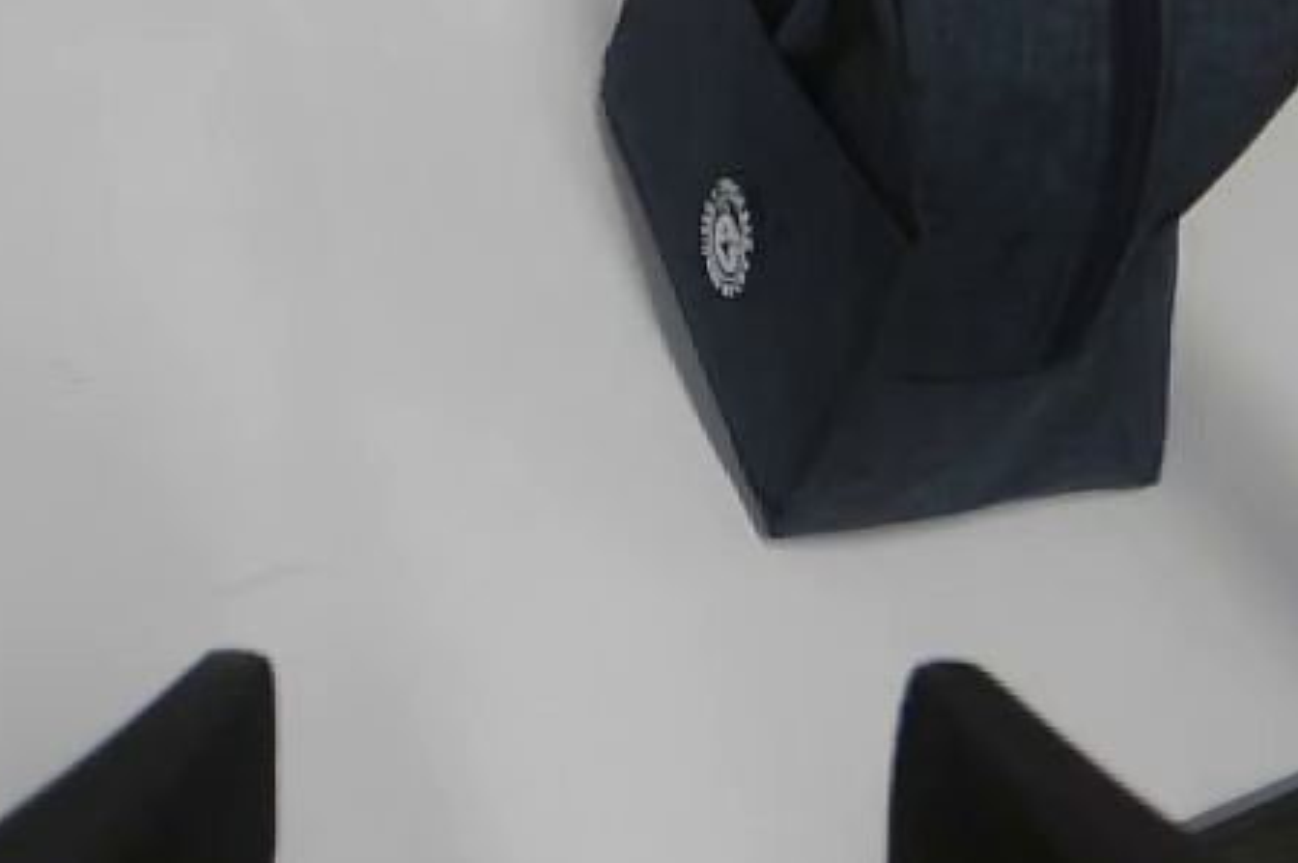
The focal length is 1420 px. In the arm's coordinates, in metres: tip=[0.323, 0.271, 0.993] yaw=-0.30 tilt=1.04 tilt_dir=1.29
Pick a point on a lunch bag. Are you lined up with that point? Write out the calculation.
Lunch bag: pixel (937, 134)
Where the gripper would land if lowered vertically: below the picture
Error right in the picture ≈ 0.076 m
Error up in the picture ≈ 0.181 m
Picture right, in the arm's axes = (cos(yaw), sin(yaw)) = (cos(-0.30), sin(-0.30)) = (0.955, -0.296)
Picture up, in the arm's axes = (-sin(yaw), cos(yaw)) = (0.296, 0.955)
Move = error right × picture right + error up × picture up = 0.076 × (0.955, -0.296) + 0.181 × (0.296, 0.955) = (0.126, 0.150) m
New position = tip + move = (0.323, 0.271) + (0.126, 0.150) = (0.449, 0.421) m
Distance to move = √(0.126² + 0.150²) = 0.196 m
Lined up (within 0.02 m)? 0.196 ≥ 0.02, so no
